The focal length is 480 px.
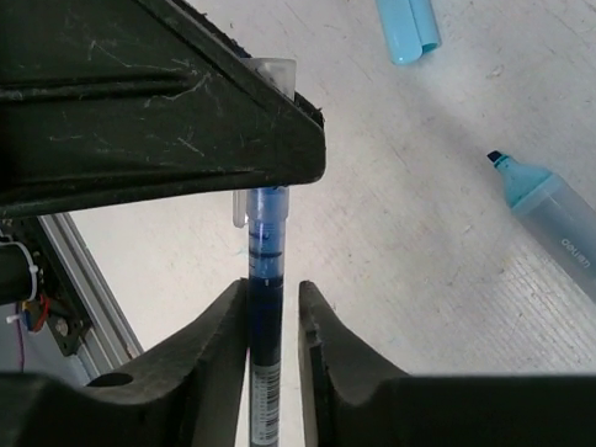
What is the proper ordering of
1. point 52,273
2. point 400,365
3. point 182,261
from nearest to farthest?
point 400,365 → point 182,261 → point 52,273

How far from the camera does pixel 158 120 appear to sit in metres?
0.106

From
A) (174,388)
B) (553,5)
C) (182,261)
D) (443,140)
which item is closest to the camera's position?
(174,388)

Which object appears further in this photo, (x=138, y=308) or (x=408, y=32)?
(x=138, y=308)

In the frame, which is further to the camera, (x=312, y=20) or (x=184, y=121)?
(x=312, y=20)

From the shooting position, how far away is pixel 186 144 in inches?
4.25

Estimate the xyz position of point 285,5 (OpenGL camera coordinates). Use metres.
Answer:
(-0.008, 0.126, -0.282)

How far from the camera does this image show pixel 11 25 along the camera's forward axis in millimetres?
96

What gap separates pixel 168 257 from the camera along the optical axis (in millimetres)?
382

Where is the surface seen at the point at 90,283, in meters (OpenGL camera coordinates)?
(-0.203, -0.059, -0.468)

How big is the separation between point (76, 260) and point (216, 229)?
0.216m

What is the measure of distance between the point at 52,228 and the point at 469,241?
1.416 ft

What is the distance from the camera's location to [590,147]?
196 mm

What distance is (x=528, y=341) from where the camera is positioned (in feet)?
0.723

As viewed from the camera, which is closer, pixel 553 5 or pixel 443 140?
pixel 553 5

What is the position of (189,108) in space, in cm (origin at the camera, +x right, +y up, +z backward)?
(-2.4, 2.5, -10.6)

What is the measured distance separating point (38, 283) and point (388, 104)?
42.9 centimetres

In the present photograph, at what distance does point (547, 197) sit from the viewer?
196 mm

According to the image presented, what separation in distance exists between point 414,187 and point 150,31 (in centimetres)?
17.3

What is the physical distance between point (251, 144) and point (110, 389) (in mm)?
62

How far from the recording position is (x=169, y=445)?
6.1 cm

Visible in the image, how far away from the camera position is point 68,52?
9.8 cm
